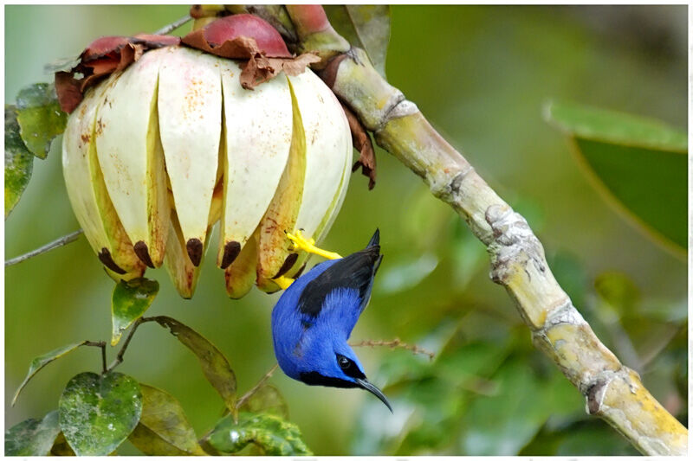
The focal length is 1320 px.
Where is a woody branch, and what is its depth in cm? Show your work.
Position in the image: (497, 233)
Edge pixels: (300, 5), (670, 451)
Size in pixels = √((670 - 300)² + (451 - 5)²) = 579 px
Actual size ≈ 26.0 cm
Depth = focal length × actual size / size in pixels = 1320 × 26.0 / 579 = 59.3 cm
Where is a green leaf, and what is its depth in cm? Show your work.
Position in the image: (632, 165)
Edge pixels: (566, 103), (686, 245)
Size in pixels = √((686 - 566)² + (245 - 103)²) = 186 px
Actual size ≈ 10.2 cm
Depth = focal length × actual size / size in pixels = 1320 × 10.2 / 186 = 72.4 cm
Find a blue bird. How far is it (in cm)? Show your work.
Position in the image: (326, 318)
Edge pixels: (312, 384), (376, 230)
Size in pixels = √((376 - 312)² + (384 - 230)²) = 167 px
Actual size ≈ 8.4 cm
Depth = focal length × actual size / size in pixels = 1320 × 8.4 / 167 = 66.4 cm
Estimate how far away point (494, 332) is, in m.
0.82
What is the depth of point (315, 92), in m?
0.58
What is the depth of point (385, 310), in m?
0.91
